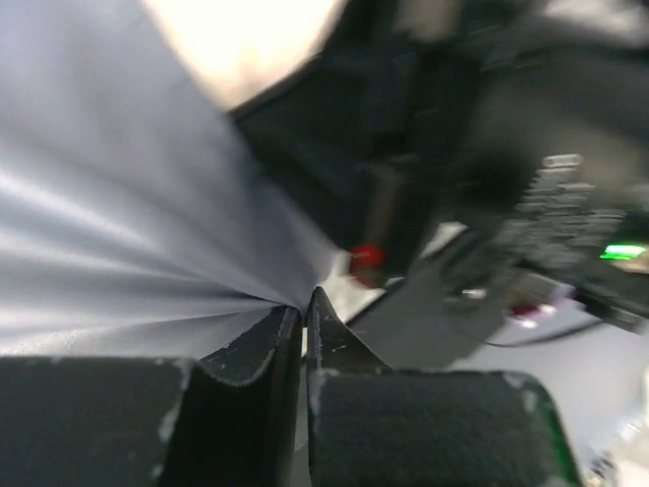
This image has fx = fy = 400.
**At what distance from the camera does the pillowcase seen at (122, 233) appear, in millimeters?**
165 millimeters.

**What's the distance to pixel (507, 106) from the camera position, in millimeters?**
79 millimeters.

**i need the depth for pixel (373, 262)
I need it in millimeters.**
119 millimeters.

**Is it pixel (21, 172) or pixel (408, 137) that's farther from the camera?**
Pixel (21, 172).

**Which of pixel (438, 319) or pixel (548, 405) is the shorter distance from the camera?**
Pixel (548, 405).

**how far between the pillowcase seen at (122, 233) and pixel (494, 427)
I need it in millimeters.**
167 millimeters.

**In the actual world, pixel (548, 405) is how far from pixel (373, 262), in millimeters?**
86 millimeters.

